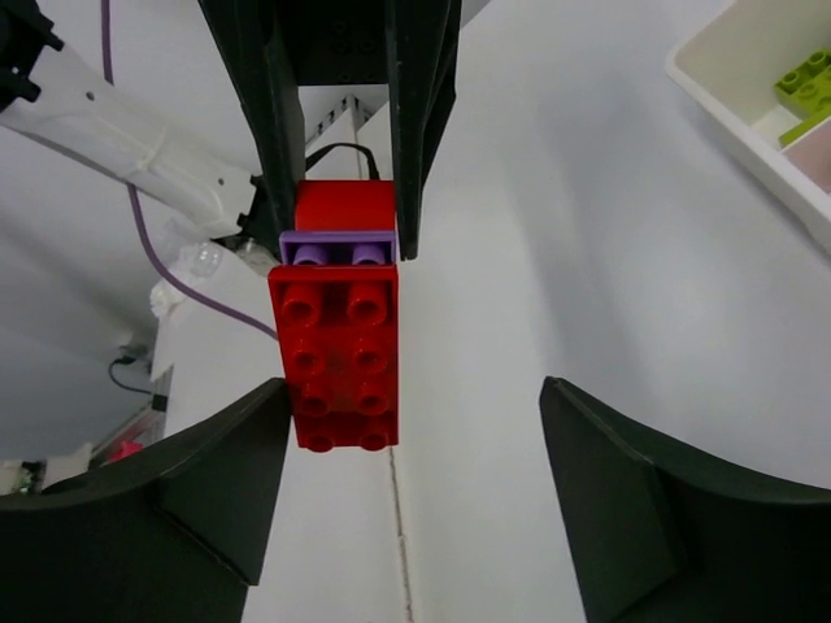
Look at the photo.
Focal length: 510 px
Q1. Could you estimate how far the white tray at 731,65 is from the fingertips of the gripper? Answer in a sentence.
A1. The white tray sits 0.309 metres from the gripper's fingertips.

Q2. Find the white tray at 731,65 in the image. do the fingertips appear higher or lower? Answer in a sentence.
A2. The fingertips are lower in the image.

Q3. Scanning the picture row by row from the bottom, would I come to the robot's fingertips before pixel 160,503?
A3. No.

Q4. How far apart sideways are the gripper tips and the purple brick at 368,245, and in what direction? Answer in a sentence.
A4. Laterally, the purple brick at 368,245 lies away from the gripper tips by 0.012 metres to the left.

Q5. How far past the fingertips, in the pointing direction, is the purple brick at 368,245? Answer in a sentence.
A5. Depth-wise, along the approach, the purple brick at 368,245 lies in front of the fingers by 0.024 metres.

